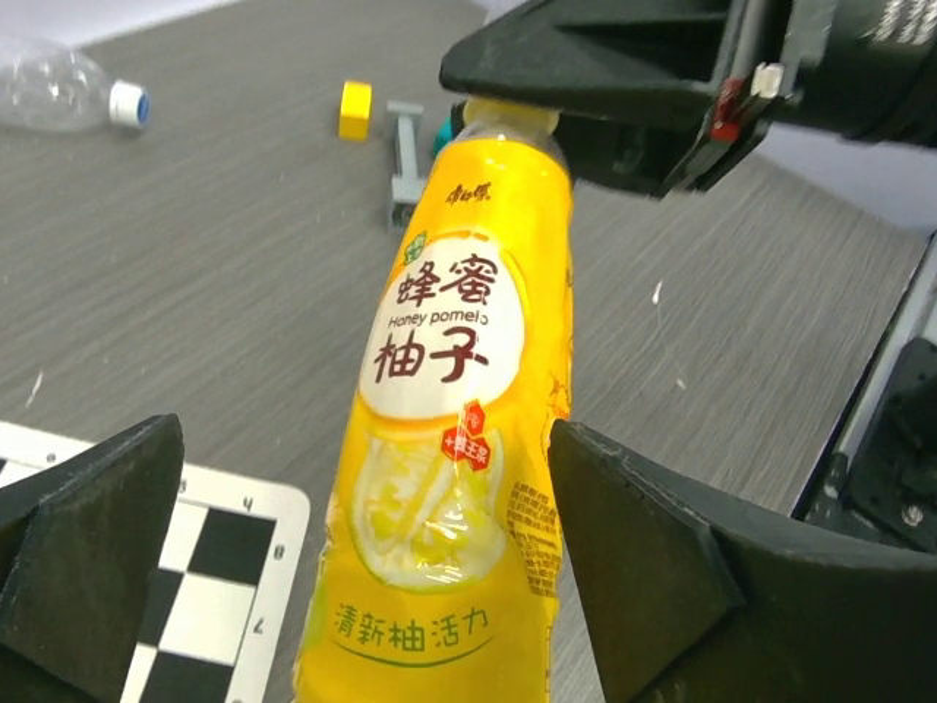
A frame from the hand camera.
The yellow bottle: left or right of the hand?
Right

